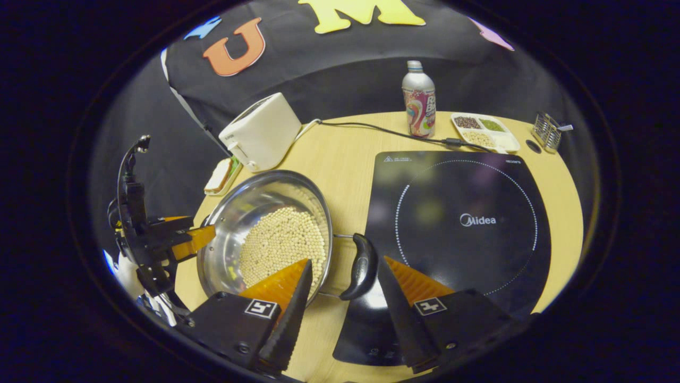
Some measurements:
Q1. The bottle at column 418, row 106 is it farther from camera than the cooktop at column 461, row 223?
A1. Yes

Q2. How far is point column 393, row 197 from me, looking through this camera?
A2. Approximately 0.213 meters

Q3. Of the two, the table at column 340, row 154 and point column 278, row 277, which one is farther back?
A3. The table at column 340, row 154

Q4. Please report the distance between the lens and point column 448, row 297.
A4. Approximately 0.064 meters

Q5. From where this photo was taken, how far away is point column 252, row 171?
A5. Approximately 0.407 meters

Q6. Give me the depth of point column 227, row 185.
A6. Approximately 0.427 meters

